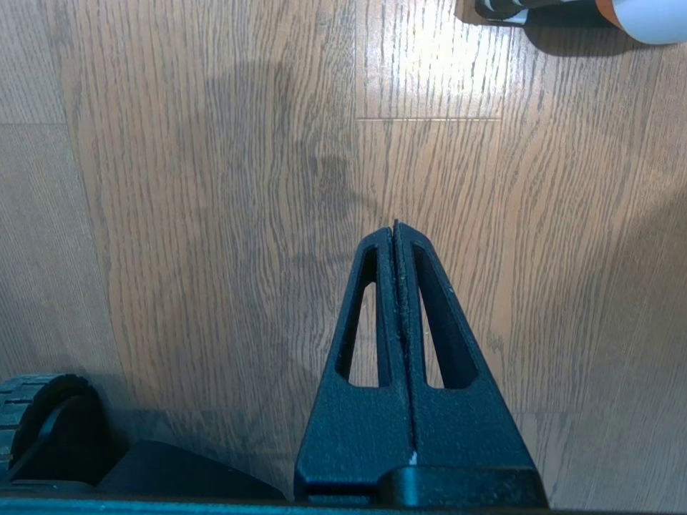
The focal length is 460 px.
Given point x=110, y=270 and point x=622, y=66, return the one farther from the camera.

Of point x=110, y=270 and point x=622, y=66, the one farther from the camera is point x=110, y=270.

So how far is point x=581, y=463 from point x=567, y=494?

Measured point to point, point x=581, y=463 and point x=567, y=494 are 4.8 centimeters apart.

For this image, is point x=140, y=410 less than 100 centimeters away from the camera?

Yes

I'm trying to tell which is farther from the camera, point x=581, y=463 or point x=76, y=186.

Between point x=581, y=463 and point x=76, y=186, the greater distance from the camera belongs to point x=581, y=463.

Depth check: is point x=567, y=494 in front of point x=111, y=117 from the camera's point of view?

No

